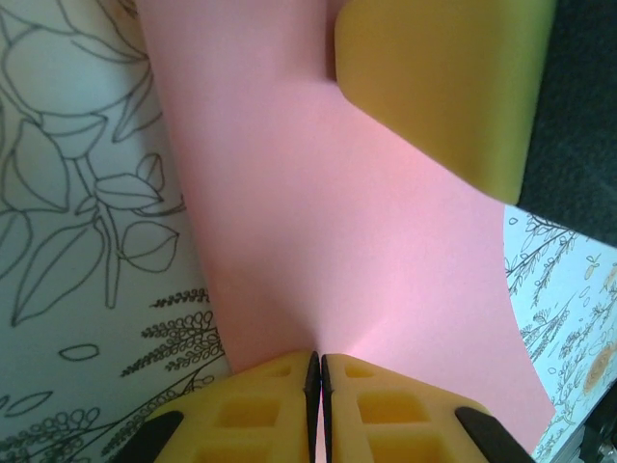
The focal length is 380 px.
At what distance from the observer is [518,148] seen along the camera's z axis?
0.045 metres

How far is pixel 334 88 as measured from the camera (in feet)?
0.236

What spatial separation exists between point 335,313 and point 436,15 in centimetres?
6.6

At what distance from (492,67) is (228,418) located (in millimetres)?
68

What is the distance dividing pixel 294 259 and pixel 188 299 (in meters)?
0.023

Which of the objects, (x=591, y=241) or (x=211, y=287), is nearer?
(x=211, y=287)

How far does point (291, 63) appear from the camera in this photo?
2.56 inches

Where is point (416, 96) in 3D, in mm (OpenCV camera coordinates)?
(15, -19, 54)

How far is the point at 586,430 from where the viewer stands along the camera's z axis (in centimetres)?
30.5

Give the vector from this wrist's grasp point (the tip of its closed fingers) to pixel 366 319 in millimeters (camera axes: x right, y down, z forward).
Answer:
(13, -11, 7)

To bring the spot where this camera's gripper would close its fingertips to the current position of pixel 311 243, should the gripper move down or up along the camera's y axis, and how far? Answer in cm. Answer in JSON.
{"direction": "up", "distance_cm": 3.2}

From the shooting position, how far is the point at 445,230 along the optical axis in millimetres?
109

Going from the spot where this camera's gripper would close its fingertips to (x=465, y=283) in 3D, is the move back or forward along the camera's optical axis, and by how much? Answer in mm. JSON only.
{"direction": "forward", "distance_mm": 31}

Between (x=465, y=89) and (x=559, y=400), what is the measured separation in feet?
0.859

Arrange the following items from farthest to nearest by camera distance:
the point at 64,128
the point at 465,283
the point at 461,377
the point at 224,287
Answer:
the point at 461,377 → the point at 465,283 → the point at 224,287 → the point at 64,128

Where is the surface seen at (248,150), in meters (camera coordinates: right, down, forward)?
(-0.011, -0.014, 0.066)

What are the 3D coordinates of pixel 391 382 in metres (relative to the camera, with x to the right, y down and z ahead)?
(0.015, 0.029, 0.072)

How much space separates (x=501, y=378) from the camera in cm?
17.0

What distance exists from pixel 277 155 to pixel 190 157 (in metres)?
0.016

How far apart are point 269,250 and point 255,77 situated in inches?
1.26

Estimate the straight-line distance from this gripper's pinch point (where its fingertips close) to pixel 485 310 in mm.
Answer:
78

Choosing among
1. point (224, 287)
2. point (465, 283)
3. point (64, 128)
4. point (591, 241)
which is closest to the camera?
point (64, 128)

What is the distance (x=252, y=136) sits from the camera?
2.57 inches

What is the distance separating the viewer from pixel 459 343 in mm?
135

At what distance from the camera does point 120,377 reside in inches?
2.61

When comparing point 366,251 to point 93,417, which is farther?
point 366,251

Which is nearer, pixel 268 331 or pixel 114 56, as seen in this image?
pixel 114 56
